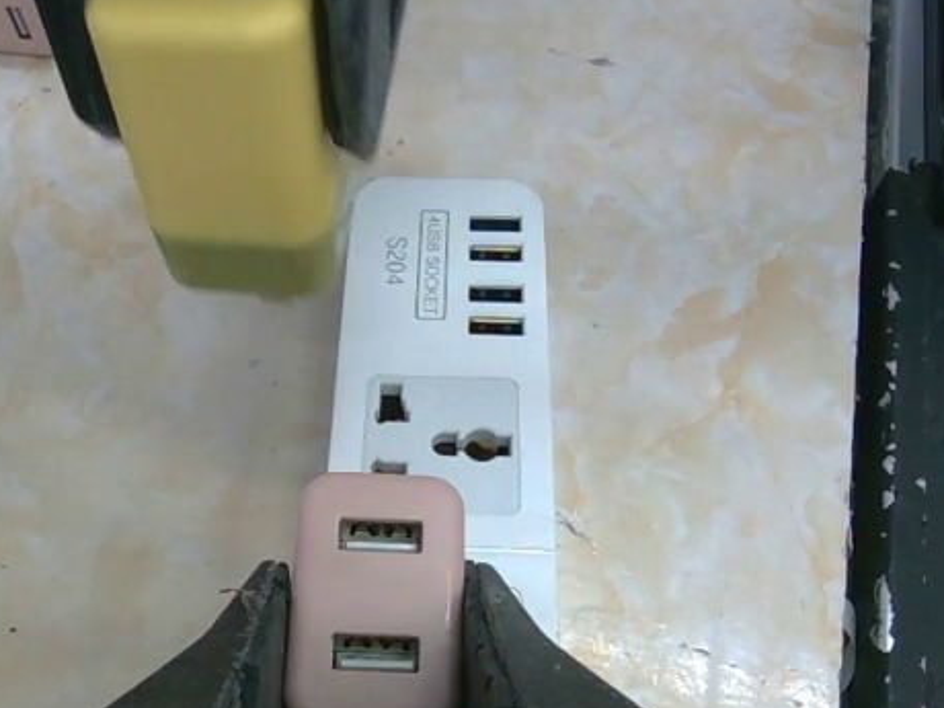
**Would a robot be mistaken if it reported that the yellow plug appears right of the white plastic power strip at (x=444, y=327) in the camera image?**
yes

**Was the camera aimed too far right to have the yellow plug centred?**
yes

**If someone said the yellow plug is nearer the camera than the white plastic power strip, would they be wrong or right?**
right

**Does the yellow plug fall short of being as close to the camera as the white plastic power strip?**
no

